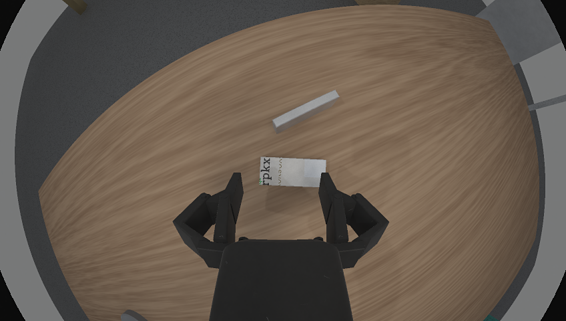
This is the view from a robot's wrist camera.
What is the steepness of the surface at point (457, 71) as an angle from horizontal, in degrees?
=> 0 degrees
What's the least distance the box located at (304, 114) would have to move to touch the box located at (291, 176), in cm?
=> 3 cm
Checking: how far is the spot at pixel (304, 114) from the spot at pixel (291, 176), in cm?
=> 7 cm
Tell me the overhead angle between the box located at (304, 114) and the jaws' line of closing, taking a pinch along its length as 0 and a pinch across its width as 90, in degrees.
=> 28 degrees
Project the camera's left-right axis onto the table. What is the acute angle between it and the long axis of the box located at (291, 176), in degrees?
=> 3 degrees
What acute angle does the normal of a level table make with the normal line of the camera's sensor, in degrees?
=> 3 degrees
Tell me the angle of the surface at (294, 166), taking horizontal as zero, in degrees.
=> 0 degrees
